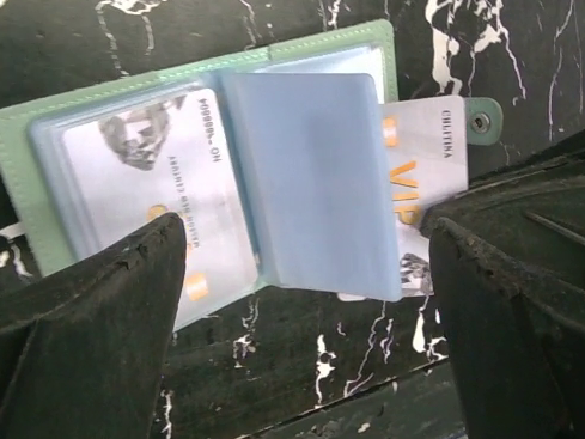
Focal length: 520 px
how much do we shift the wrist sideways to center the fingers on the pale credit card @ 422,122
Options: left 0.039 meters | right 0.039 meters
right 0.039 meters
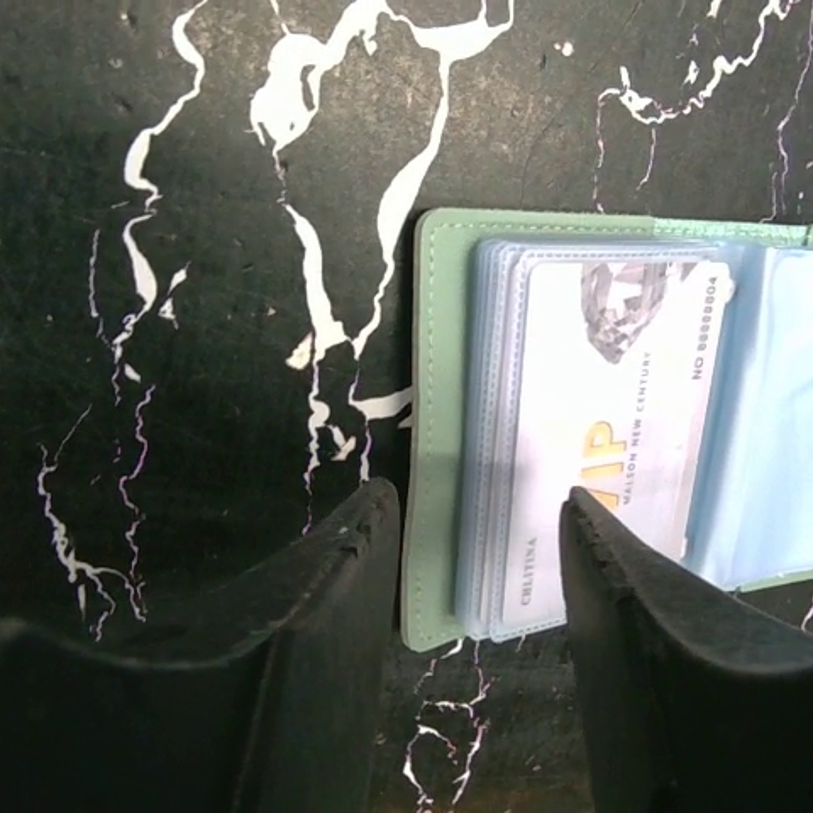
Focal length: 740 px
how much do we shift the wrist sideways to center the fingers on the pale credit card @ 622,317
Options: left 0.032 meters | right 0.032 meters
right 0.032 meters
